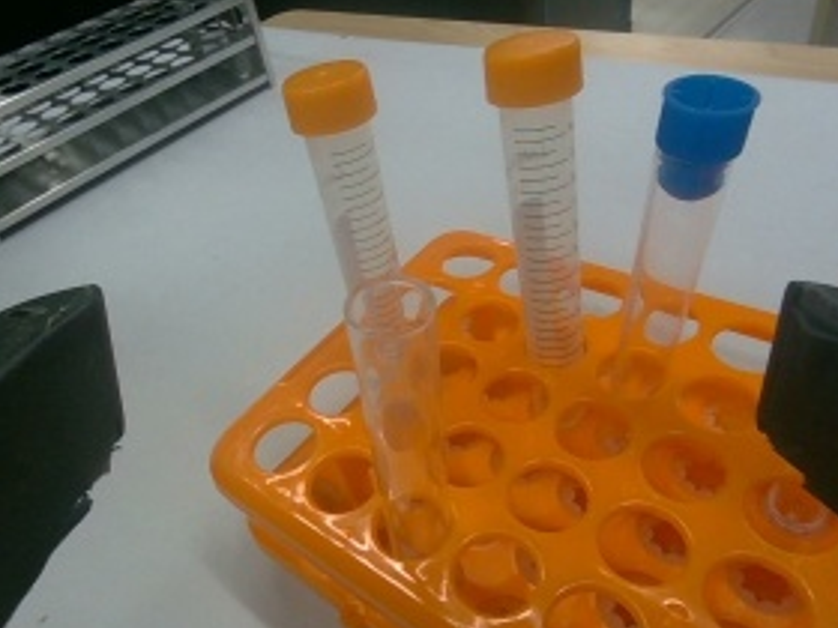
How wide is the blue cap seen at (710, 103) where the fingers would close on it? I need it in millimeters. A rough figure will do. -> The blue cap seen at (710, 103): about 14 mm.
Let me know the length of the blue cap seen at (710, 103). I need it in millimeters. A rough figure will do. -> Best guess, 23 mm.
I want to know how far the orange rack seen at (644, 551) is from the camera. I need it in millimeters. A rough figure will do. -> Roughly 140 mm.
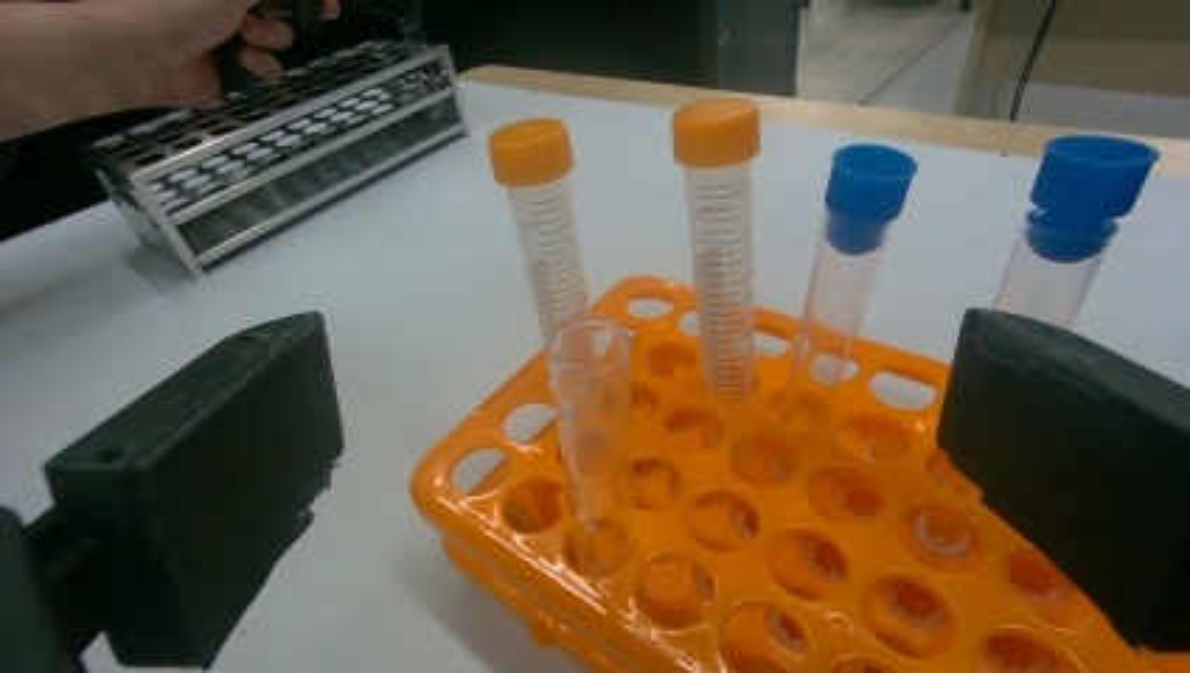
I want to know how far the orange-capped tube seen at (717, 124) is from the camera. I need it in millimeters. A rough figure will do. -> Roughly 141 mm.
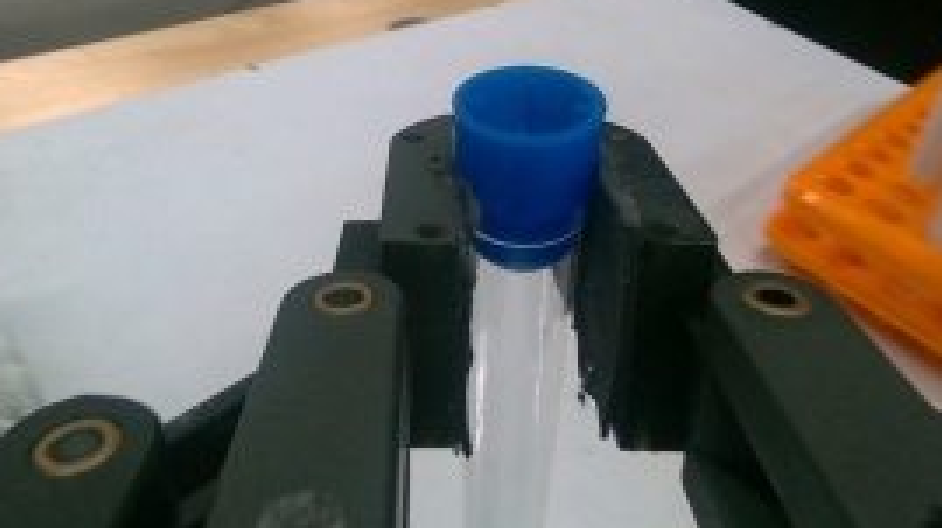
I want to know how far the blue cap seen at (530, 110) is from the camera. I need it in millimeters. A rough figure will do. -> Roughly 100 mm.
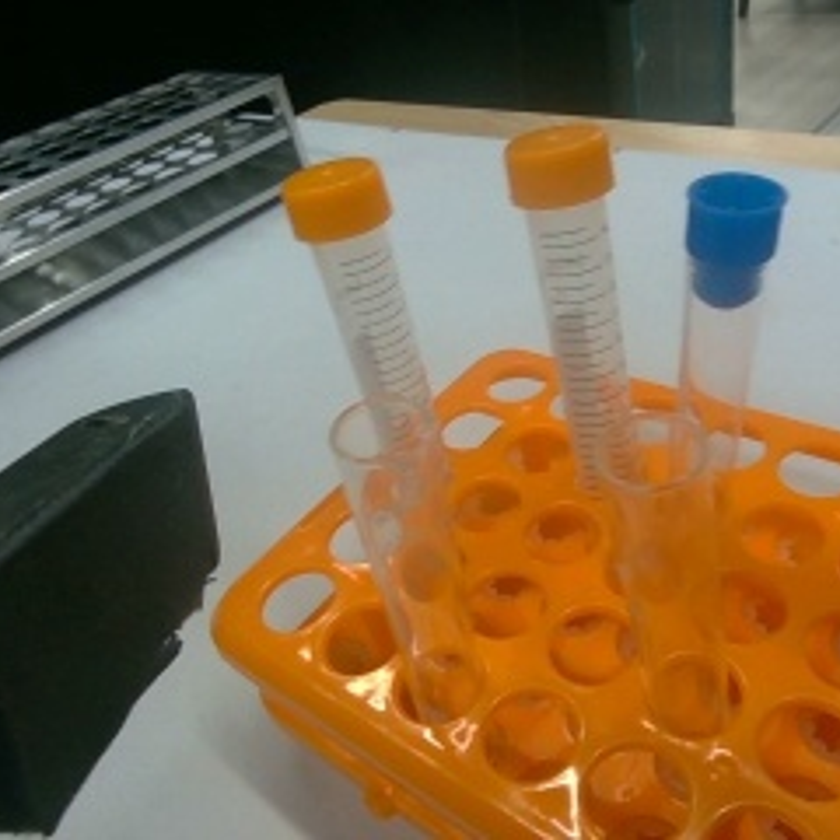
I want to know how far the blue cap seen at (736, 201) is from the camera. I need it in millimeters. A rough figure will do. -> Roughly 129 mm.
